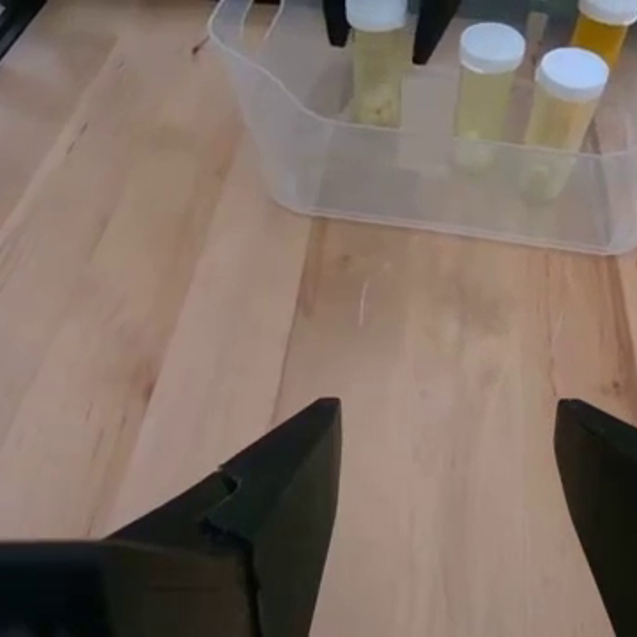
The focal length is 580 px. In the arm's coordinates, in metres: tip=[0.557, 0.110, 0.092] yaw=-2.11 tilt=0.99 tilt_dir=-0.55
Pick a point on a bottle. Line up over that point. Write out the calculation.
Bottle: pixel (388, 43)
Going straight down, the gripper lands at: (427, 551)
Offset right in the image ≈ -0.016 m
Offset up in the image ≈ 0.198 m
Image right, in the arm's axes = (cos(yaw), sin(yaw)) = (cos(-2.11), sin(-2.11)) = (-0.513, -0.858)
Image up, in the arm's axes = (-sin(yaw), cos(yaw)) = (0.858, -0.513)
Move = offset right × image right + offset up × image up = -0.016 × (-0.513, -0.858) + 0.198 × (0.858, -0.513) = (0.178, -0.088) m
New position = tip + move = (0.557, 0.110) + (0.178, -0.088) = (0.735, 0.022) m
Distance to move = √(0.178² + (-0.088)²) = 0.199 m
Lined up before moving (within 0.02 m)? 0.199 ≥ 0.02, so no
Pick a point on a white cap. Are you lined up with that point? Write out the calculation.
White cap: pixel (572, 73)
Going straight down, the gripper lands at: (427, 551)
Offset right in the image ≈ 0.056 m
Offset up in the image ≈ 0.158 m
Image right, in the arm's axes = (cos(yaw), sin(yaw)) = (cos(-2.11), sin(-2.11)) = (-0.513, -0.858)
Image up, in the arm's axes = (-sin(yaw), cos(yaw)) = (0.858, -0.513)
Move = offset right × image right + offset up × image up = 0.056 × (-0.513, -0.858) + 0.158 × (0.858, -0.513) = (0.107, -0.129) m
New position = tip + move = (0.557, 0.110) + (0.107, -0.129) = (0.664, -0.019) m
Distance to move = √(0.107² + (-0.129)²) = 0.168 m
Lined up (within 0.02 m)? 0.168 ≥ 0.02, so no
